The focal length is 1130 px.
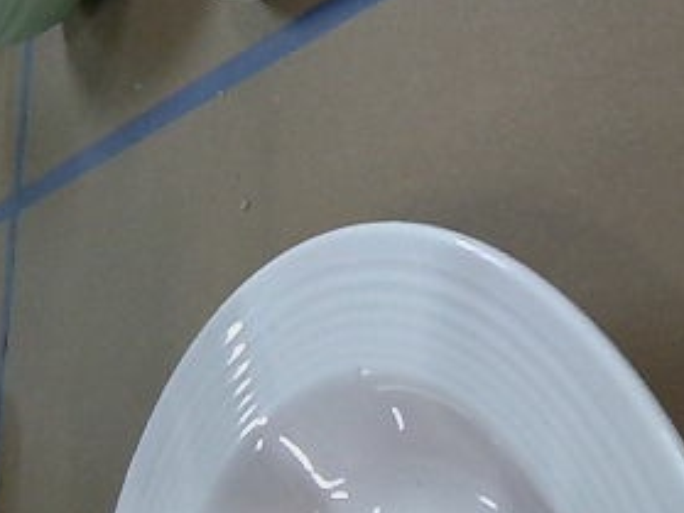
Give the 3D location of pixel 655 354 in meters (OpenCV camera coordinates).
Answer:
(0.058, 0.018, 0.204)

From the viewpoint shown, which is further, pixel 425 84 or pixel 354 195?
pixel 354 195

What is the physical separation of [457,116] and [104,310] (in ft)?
0.671

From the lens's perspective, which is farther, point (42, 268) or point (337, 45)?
point (42, 268)

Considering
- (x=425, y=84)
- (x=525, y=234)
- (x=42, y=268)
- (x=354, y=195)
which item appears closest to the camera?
(x=525, y=234)

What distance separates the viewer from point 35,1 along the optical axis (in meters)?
0.444

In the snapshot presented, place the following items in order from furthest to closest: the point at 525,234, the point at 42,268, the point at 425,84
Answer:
1. the point at 42,268
2. the point at 425,84
3. the point at 525,234

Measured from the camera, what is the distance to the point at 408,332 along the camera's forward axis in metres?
0.216

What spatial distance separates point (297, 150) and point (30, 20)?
6.89 inches

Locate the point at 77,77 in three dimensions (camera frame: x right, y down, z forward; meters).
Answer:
(-0.106, -0.073, 0.484)

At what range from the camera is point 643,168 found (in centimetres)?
21.3

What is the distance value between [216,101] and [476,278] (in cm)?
19.7

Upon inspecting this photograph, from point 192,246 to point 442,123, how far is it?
0.129 metres

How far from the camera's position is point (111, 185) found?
438mm

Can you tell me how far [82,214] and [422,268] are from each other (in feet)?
0.903

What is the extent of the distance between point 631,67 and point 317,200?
0.116m

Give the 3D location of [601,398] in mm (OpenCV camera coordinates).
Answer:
(39, 21, 167)

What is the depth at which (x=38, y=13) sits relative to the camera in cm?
45.2

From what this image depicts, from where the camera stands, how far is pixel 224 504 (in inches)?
10.87

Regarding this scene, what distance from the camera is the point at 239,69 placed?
0.364m

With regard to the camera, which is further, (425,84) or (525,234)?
(425,84)

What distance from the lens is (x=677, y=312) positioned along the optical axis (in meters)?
0.201

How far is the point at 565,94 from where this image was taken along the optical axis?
0.235 meters
